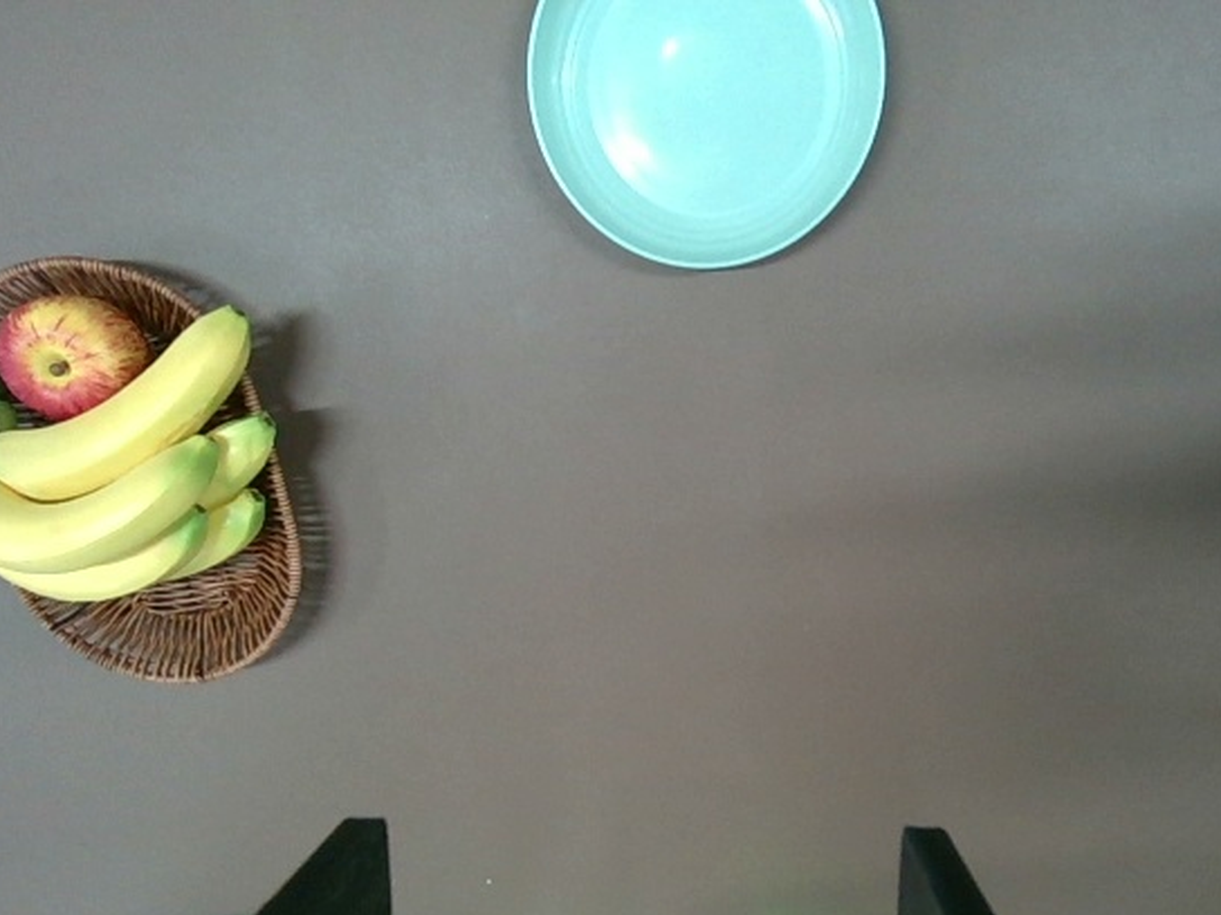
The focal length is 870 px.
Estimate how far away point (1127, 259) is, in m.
0.527
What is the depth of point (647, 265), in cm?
53.2
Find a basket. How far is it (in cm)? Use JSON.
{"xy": [191, 629], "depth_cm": 60.0}
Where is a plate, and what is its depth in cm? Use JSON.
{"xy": [705, 128], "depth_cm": 50.4}
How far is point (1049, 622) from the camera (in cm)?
60.2
